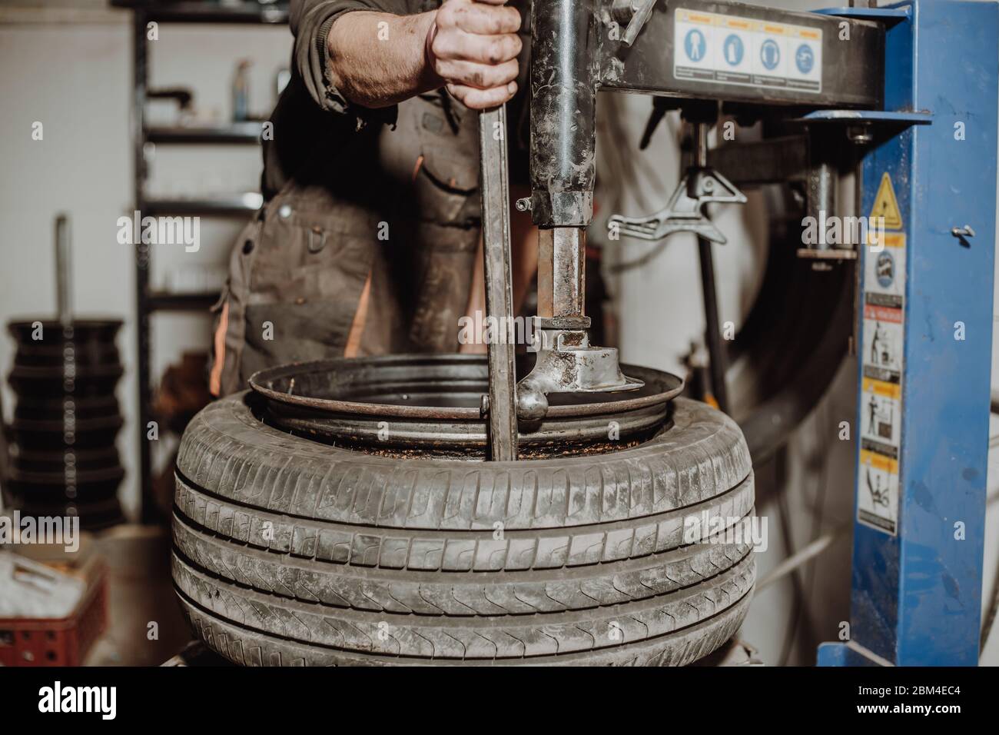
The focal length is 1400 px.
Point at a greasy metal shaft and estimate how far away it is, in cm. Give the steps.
Pixel: (499, 282)
Edge pixels: (493, 111), (506, 459)
Span in pixels = √((506 − 493)² + (459 − 111)²) = 348 px
Real span ≈ 34.1 cm
Distance = focal length × real span / span in pixels = 1400 × 34.1 / 348 = 137.2 cm
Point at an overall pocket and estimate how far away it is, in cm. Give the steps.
Pixel: (303, 281)
Edge pixels: (243, 379), (330, 203)
Span in pixels = √((330 − 243)² + (379 − 203)²) = 196 px
Real span ≈ 29.9 cm
Distance = focal length × real span / span in pixels = 1400 × 29.9 / 196 = 213.6 cm
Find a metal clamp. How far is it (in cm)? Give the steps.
Pixel: (683, 209)
Edge pixels: (612, 236), (736, 188)
Span in pixels = √((736 − 612)² + (236 − 188)²) = 133 px
Real span ≈ 17.1 cm
Distance = focal length × real span / span in pixels = 1400 × 17.1 / 133 = 180.0 cm
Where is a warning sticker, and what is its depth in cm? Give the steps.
Pixel: (881, 367)
Edge pixels: (878, 529), (887, 175)
Span in pixels = √((887 − 878)² + (529 − 175)²) = 354 px
Real span ≈ 43.1 cm
Distance = focal length × real span / span in pixels = 1400 × 43.1 / 354 = 170.5 cm
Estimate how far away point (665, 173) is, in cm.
276.1
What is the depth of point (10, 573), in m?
2.727
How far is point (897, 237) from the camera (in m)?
1.675
